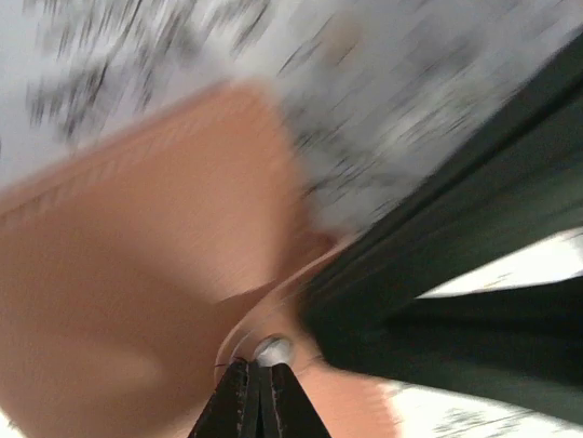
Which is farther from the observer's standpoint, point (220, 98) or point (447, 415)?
point (447, 415)

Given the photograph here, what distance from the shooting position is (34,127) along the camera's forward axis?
9.2 centimetres

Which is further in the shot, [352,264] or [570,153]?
[352,264]

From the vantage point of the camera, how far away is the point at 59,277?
8.5 cm

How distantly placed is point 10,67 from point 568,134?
98 millimetres

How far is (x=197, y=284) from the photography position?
9.6 centimetres

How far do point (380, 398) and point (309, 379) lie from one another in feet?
0.09

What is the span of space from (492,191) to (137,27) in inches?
2.97

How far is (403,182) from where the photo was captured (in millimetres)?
129

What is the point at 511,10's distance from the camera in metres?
0.13

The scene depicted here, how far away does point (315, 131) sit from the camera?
0.379 ft

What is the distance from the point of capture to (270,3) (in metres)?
0.10

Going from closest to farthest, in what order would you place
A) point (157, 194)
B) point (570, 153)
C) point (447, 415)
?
point (570, 153), point (157, 194), point (447, 415)

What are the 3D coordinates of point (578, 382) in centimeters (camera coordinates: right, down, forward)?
(4.9, 2.8, 8.4)

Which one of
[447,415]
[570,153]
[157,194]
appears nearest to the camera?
[570,153]

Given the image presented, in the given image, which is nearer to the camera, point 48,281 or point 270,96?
point 48,281

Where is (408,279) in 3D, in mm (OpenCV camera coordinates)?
(21, 11, 85)

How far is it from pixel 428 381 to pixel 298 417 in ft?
0.12

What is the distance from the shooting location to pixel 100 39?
0.09m

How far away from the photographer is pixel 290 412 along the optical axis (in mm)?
70

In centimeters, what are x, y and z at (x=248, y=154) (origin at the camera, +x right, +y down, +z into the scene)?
(-0.9, -1.4, 9.8)

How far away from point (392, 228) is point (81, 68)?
0.07 metres

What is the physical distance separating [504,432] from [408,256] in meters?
0.12
